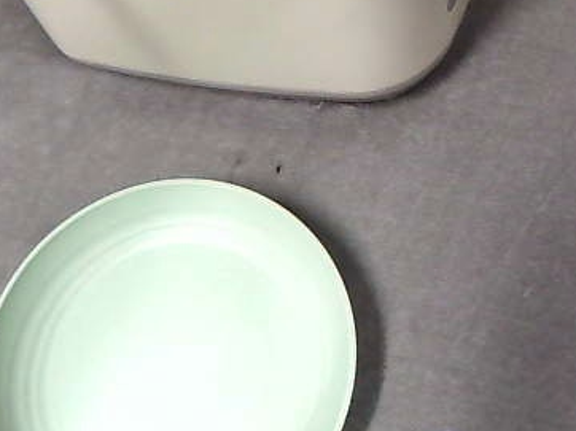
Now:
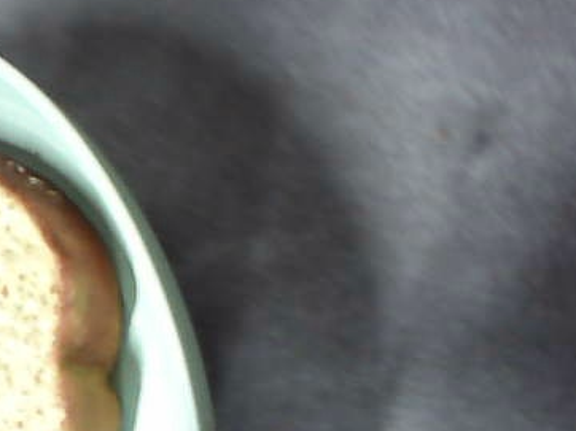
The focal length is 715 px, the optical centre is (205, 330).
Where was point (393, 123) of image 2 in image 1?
[207, 156]
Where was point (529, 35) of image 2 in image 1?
[254, 129]
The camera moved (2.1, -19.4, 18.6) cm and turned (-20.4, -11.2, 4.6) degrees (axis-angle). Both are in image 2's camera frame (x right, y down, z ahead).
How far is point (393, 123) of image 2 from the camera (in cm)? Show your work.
Same point in image 1: (207, 156)
Lens distortion: small
Corrected for the turn = (207, 156) rotated by (20.4, 11.2, -4.6) degrees = (334, -167)
Shift in y = -167 - 123 = -290 px
Pixels from centre = -167 - 330 = -497 px
Depth = (focal length × move down - pixels from centre × move ahead) / shift = (715 × (-19.4) - (-497) × 18.6) / (-290) = (-13871 - (-9244.2)) / (-290) = -4626.8 / (-290) = 16.0 cm
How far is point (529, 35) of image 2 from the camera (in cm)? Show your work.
Same point in image 1: (254, 129)
Lens distortion: small
Corrected for the turn = (254, 129) rotated by (20.4, 11.2, -4.6) degrees = (392, -217)
Shift in y = -217 - 35 = -252 px
Pixels from centre = -217 - 330 = -547 px
Depth = (focal length × move down - pixels from centre × move ahead) / shift = (715 × (-19.4) - (-547) × 18.6) / (-252) = (-13871 - (-10174.2)) / (-252) = -3696.8 / (-252) = 14.7 cm
